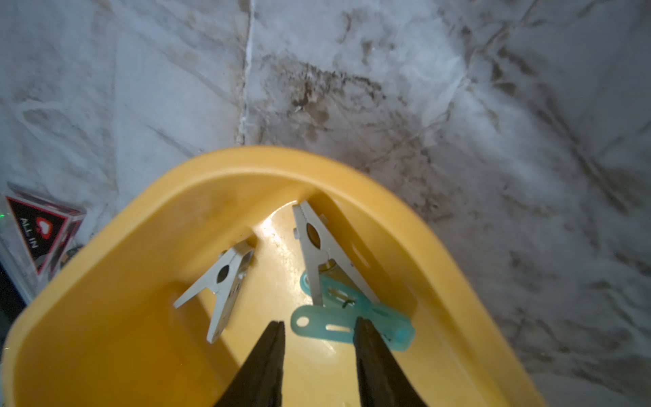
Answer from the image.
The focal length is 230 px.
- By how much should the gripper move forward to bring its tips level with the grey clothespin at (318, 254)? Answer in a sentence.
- Ignoring sideways offset, the grey clothespin at (318, 254) is ahead of the fingertips along the gripper's pointing direction by 2.5 centimetres.
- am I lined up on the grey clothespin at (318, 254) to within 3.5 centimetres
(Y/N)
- Y
